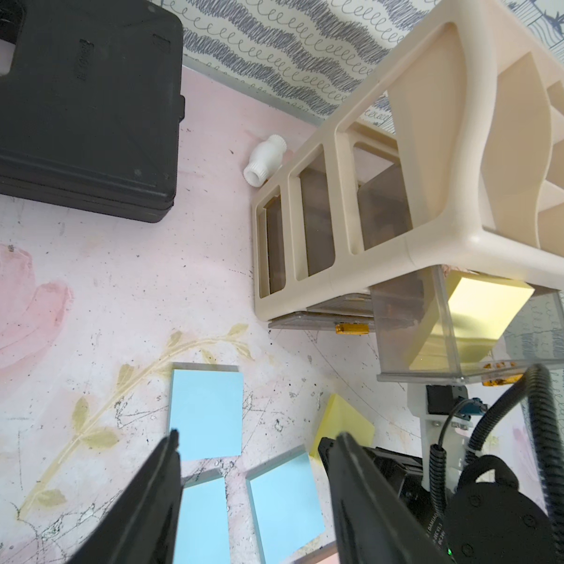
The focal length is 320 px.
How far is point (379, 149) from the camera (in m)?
0.30
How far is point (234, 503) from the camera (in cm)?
31.8
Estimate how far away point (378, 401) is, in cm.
44.7
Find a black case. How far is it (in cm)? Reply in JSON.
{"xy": [63, 132], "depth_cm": 26.8}
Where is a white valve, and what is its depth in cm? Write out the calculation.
Location: (267, 155)
Edge pixels: (246, 179), (284, 140)
Size in the image = √((284 - 246)² + (179 - 140)²) = 54 px
Physical size ≈ 7.5 cm
Distance from the camera = focal length · physical size / size in the image = 320 · 7.5 / 54 = 44.4 cm
